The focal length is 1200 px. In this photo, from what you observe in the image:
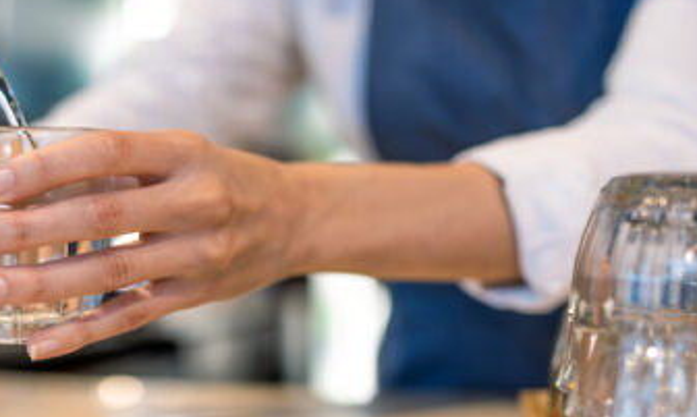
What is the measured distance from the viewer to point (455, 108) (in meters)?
1.50

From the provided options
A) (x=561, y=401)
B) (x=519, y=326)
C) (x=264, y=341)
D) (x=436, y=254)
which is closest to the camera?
(x=561, y=401)

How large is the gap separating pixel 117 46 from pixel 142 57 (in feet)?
7.32

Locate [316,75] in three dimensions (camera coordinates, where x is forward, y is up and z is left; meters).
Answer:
(1.67, 0.18, 0.04)

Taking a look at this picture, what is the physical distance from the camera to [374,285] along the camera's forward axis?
12.4ft

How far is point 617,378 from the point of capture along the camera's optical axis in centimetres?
60

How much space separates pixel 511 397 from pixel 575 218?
560mm

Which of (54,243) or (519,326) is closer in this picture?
(54,243)

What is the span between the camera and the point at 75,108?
4.28 ft

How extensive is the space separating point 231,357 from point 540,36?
87.0 inches

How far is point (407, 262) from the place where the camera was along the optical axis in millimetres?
965

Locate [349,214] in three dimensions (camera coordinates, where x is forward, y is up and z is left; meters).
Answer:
(0.90, 0.00, 0.00)

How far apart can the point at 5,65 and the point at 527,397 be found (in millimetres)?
2927

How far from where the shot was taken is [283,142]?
389 cm

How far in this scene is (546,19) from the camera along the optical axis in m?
1.48

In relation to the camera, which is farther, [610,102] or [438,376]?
[438,376]

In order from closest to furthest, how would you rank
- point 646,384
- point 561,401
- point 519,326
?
point 646,384, point 561,401, point 519,326

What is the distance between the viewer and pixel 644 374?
59 cm

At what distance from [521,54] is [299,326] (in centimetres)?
233

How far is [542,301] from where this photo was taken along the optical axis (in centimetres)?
103

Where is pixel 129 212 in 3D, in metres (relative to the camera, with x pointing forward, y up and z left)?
(0.72, 0.00, 0.13)

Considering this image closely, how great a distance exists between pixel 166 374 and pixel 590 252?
263cm

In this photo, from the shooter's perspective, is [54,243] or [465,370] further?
[465,370]
